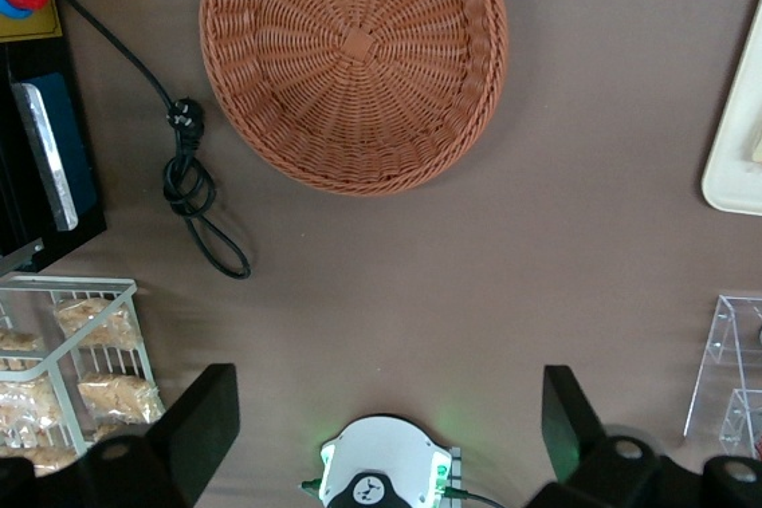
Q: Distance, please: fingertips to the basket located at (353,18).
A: 424 mm
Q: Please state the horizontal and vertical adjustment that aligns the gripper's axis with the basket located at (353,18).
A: left by 63 mm / up by 177 mm
